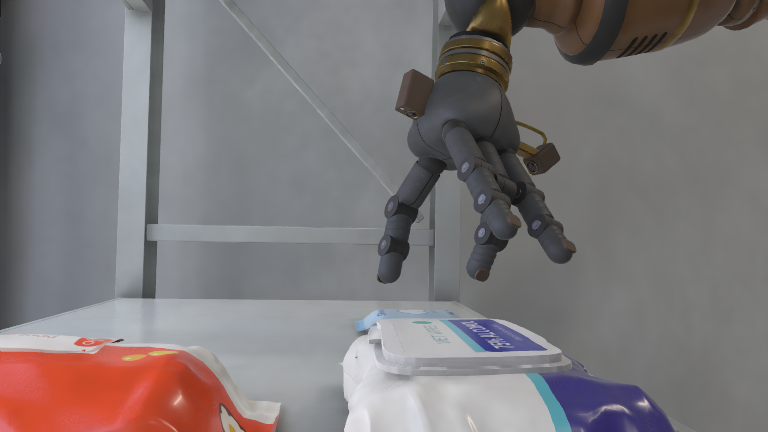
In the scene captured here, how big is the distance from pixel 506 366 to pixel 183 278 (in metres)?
0.805

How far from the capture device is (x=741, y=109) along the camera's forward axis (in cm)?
98.4

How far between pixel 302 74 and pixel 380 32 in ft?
0.475

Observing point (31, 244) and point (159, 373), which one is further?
point (31, 244)

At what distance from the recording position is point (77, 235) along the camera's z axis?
89.2 cm

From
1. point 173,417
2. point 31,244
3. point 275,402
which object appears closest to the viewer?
point 173,417

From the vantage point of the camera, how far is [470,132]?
413 millimetres

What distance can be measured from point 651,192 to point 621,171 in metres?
0.062

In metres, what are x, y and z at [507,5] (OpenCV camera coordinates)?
(0.095, -0.163, 0.446)

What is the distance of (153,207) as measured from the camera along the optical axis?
793 millimetres

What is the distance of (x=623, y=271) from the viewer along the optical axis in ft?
3.141

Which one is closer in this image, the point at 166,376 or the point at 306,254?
the point at 166,376

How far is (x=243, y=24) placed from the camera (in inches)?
30.50

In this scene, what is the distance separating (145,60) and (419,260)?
492mm

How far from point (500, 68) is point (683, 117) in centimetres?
67.7

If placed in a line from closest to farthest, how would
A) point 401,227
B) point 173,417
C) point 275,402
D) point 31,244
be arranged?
point 173,417 → point 275,402 → point 401,227 → point 31,244

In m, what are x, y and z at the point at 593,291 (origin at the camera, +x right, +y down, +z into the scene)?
(0.345, 0.124, 0.952)

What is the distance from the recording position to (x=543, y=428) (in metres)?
0.154

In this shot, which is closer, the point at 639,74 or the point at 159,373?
the point at 159,373

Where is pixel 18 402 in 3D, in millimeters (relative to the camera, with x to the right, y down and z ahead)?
(-115, 59, 181)

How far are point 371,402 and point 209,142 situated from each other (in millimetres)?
812

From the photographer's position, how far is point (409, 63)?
0.943 metres

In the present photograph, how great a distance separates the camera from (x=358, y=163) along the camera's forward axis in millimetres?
930
